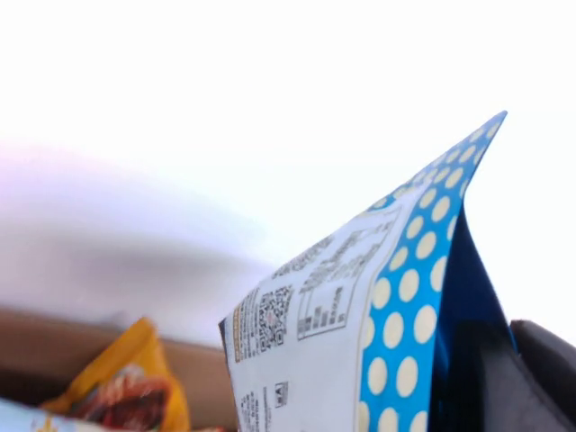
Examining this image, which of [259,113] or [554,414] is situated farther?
[259,113]

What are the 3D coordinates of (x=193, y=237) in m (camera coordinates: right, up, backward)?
(-0.060, -0.009, -0.356)

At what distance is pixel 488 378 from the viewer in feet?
0.284

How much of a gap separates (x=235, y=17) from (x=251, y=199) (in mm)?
112

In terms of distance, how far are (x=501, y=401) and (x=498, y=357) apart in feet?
0.045

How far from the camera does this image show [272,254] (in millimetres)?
383

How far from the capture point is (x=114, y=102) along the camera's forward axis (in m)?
0.300

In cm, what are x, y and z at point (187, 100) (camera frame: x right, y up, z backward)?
(-5.4, 6.9, -30.4)

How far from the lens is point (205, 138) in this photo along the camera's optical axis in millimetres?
317

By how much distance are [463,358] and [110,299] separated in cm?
31.3

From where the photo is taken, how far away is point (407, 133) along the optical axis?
354 mm

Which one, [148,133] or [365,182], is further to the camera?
[365,182]

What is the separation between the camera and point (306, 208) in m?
0.365

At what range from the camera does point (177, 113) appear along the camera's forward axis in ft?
1.010

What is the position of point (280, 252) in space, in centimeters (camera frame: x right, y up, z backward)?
(-0.3, -2.0, -38.5)

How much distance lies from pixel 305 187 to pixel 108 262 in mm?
137

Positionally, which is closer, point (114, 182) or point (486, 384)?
point (486, 384)

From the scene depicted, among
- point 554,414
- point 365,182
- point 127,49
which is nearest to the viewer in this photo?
point 554,414

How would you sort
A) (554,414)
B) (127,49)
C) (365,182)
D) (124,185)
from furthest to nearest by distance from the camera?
(365,182) → (124,185) → (127,49) → (554,414)

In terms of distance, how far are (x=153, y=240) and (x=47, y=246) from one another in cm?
6.3

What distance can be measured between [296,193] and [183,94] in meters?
0.098

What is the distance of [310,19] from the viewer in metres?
0.293

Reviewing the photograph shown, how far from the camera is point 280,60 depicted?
0.984 ft
